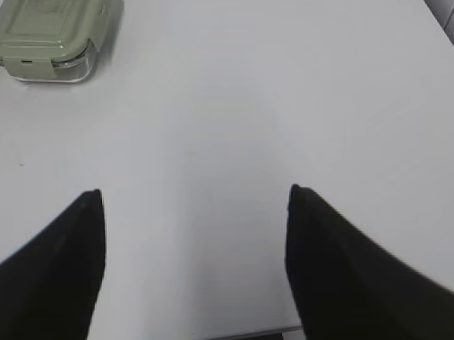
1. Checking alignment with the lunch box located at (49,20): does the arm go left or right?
Left
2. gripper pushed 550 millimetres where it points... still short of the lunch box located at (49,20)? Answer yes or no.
No
